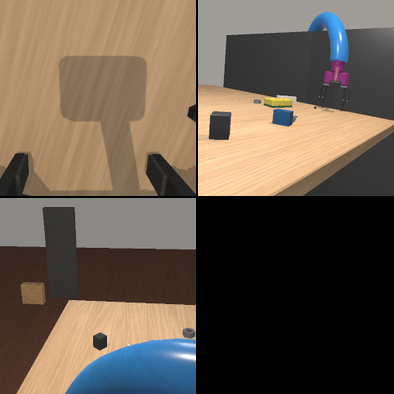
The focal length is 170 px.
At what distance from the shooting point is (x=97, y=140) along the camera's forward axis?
4.23 inches

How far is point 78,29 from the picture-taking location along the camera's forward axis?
3.45 inches

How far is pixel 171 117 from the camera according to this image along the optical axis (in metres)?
0.11

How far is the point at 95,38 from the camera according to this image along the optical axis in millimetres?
91

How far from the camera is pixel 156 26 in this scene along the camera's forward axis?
3.72 inches

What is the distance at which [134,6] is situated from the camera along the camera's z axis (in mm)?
90

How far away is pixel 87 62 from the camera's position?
93mm

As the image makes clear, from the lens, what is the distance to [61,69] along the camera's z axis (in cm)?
9.2

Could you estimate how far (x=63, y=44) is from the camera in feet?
0.29
